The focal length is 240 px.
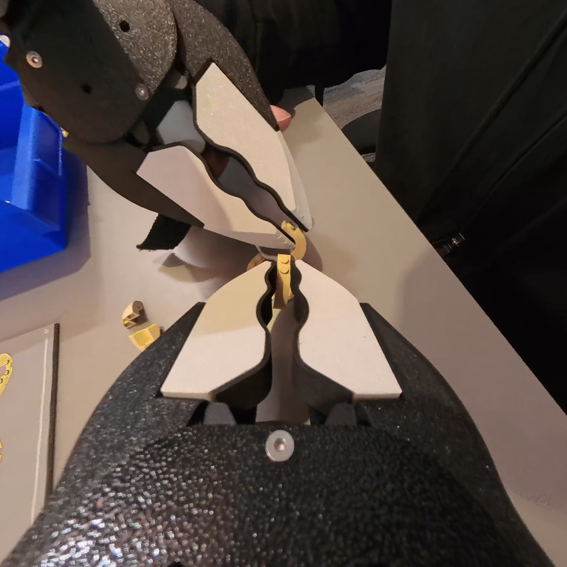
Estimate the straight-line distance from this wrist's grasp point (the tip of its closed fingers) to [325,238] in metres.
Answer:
0.076

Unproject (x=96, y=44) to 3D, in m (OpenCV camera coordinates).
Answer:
(-0.080, -0.102, 0.101)

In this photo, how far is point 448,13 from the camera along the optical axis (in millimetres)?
153

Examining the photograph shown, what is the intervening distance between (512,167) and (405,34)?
0.145 m

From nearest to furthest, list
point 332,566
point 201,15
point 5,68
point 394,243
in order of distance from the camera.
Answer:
point 332,566, point 201,15, point 394,243, point 5,68

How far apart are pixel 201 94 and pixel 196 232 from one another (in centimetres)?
11.8

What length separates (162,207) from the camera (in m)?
0.127

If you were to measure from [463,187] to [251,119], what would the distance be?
0.510ft

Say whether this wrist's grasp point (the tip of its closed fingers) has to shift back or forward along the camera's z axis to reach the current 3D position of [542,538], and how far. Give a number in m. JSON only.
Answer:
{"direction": "back", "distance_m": 0.023}

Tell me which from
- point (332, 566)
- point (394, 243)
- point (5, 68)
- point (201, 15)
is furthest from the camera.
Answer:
point (5, 68)

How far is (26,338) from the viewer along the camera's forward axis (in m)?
0.182

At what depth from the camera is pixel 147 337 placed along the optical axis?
17.5cm

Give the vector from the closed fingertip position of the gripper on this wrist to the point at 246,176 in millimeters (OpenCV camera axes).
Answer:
(-37, -98, 98)

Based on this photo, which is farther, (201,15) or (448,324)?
(448,324)

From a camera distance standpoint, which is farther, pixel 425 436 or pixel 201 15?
pixel 201 15

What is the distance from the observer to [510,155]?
0.445 ft

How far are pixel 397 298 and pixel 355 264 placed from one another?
0.133ft

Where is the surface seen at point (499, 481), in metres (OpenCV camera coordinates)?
(0.044, 0.040, 0.048)

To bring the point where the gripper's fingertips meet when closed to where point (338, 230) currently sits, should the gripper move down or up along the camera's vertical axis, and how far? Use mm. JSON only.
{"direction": "up", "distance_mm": 35}

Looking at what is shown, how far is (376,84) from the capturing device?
1.598 meters

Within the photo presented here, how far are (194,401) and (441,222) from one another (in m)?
0.223

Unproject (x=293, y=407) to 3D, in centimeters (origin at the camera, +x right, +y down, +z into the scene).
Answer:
(0.7, 8.0, 15.2)

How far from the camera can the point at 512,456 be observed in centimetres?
13.4

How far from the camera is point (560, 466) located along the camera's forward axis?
131 mm

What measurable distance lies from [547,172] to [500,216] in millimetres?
33

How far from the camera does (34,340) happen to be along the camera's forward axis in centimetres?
18.1

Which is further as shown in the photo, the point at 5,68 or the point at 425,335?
the point at 5,68
